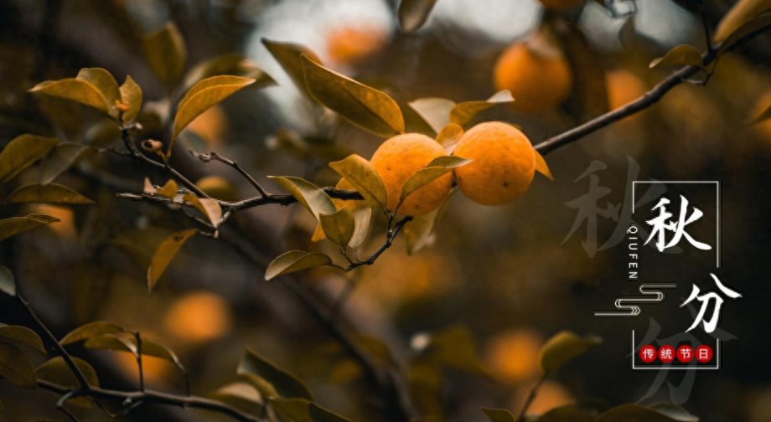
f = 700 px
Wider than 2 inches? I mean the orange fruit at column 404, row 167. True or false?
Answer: False.
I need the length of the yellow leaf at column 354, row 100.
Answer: 2.3 inches.
